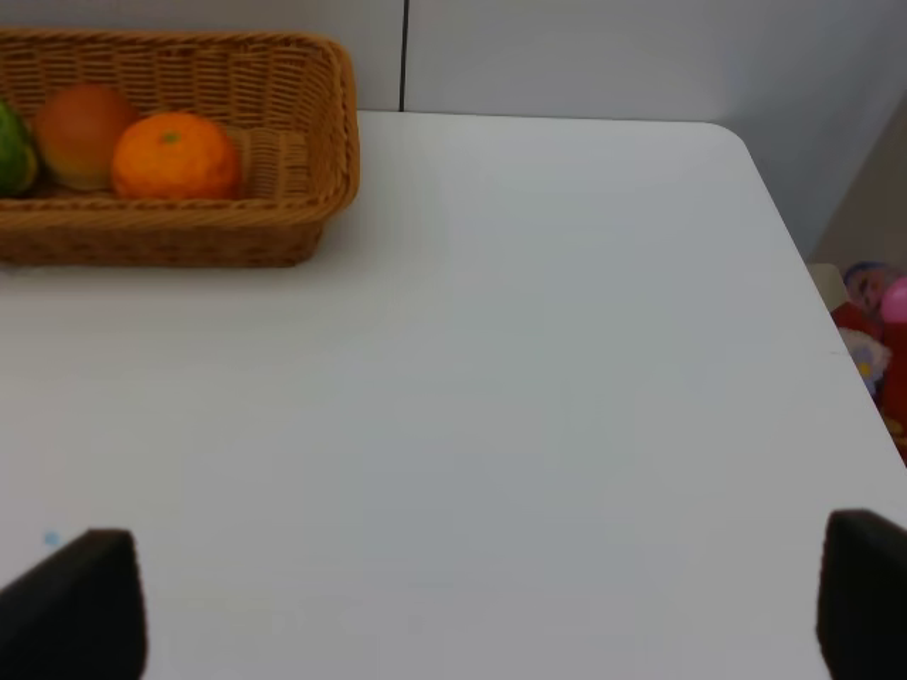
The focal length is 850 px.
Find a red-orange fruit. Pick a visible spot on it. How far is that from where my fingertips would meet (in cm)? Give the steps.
Where the fingertips would meet: pixel (485, 564), depth ~ 12.0 cm
Red-orange fruit: pixel (84, 131), depth ~ 52.2 cm
Forward = object depth - fingertip depth = 52.2 - 12.0 = 40.2 cm
Right of the fingertips ~ -22.7 cm
Down from the fingertips ~ -16.0 cm
Distance = sqrt(forward**2 + right**2 + down**2) = sqrt(40.2**2 + (-22.7)**2 + (-16.0)**2) = 48.9 cm
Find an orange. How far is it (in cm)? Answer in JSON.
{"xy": [175, 157], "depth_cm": 50.0}
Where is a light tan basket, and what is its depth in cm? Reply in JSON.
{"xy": [305, 157], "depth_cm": 59.9}
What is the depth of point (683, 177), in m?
0.64
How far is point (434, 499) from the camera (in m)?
0.44
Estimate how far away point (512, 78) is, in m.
0.65
